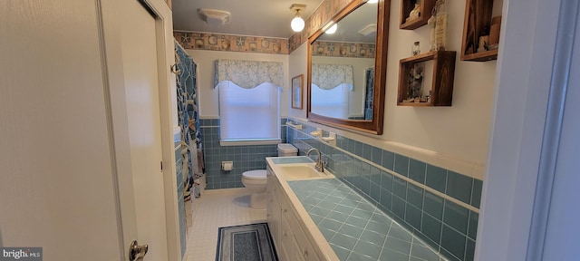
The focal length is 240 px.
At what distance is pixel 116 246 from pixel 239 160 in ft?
9.74

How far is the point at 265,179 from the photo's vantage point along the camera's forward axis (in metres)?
2.93

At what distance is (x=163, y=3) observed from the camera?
1498mm

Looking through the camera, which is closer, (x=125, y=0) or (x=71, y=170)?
(x=71, y=170)

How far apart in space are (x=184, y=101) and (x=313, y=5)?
1569 millimetres

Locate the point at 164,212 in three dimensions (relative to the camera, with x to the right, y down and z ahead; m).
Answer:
(-0.87, 0.57, 1.64)

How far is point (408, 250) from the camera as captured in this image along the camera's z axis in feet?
3.44

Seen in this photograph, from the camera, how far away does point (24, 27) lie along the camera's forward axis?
387mm

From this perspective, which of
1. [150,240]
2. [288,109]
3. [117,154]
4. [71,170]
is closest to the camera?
[71,170]

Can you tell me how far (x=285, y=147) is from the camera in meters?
3.38

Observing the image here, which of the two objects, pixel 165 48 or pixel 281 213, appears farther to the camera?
pixel 281 213

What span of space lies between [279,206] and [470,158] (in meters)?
1.40

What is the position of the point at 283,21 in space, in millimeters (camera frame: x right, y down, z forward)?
(-81, -1299, 2818)

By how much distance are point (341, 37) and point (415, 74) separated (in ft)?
3.04

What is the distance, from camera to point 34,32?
1.34 feet

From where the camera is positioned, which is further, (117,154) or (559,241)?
(117,154)

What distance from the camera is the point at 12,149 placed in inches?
14.4

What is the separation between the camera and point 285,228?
1.73 meters

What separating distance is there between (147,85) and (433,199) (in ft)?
5.10

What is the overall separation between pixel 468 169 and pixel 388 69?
0.73 m

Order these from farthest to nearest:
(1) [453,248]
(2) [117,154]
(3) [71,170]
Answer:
1. (1) [453,248]
2. (2) [117,154]
3. (3) [71,170]

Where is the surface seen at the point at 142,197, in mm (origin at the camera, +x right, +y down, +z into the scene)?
(-750, 339, 1207)

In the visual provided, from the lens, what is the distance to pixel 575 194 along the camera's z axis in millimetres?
325
